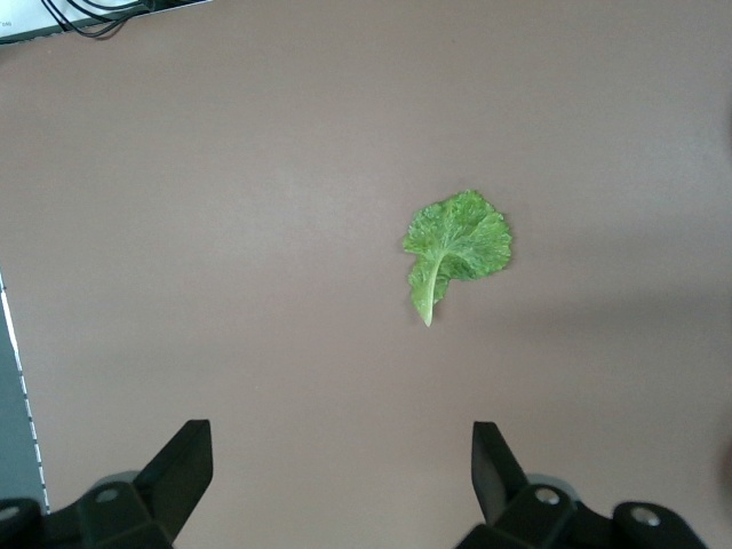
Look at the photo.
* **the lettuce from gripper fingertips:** 16.6 inches
